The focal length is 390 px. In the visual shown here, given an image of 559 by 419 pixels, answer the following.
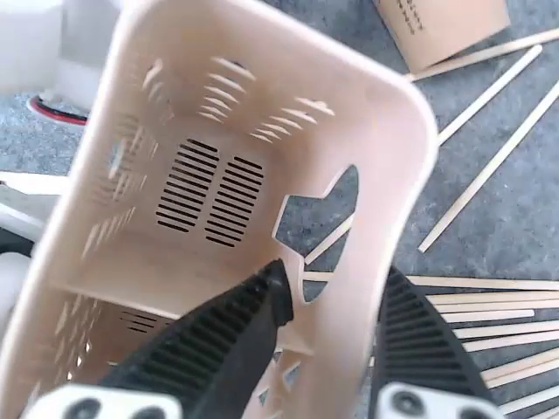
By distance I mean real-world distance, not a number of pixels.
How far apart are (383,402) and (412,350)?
21mm

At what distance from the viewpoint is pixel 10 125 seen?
288 mm

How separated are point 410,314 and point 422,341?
1.1cm

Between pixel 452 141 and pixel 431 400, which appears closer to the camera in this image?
pixel 431 400

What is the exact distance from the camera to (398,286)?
118mm

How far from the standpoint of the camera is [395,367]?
88 millimetres

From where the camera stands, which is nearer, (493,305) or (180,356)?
(180,356)

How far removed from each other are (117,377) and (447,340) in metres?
0.075

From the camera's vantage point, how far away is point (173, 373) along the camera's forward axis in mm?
85

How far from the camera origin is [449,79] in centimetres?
31.8

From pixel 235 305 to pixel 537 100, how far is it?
12.68 inches

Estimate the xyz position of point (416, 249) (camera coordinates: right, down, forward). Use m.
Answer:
(0.109, 0.034, 0.337)

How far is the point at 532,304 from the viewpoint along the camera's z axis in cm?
34.4

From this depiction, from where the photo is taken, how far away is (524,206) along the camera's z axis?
1.093 ft

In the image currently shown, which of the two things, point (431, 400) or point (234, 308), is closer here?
point (431, 400)

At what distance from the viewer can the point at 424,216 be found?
333 mm

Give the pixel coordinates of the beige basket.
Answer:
(375, 156)

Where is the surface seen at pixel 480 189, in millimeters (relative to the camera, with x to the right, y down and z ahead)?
(161, -17, 331)
